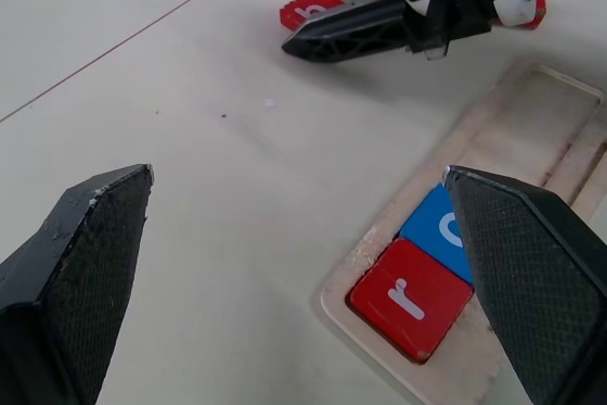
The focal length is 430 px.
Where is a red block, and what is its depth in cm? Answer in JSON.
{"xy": [410, 299], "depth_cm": 14.8}
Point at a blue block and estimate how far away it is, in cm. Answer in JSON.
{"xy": [429, 228], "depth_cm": 16.3}
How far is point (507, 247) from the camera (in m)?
0.077
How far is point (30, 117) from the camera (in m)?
0.223
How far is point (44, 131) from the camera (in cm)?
21.6
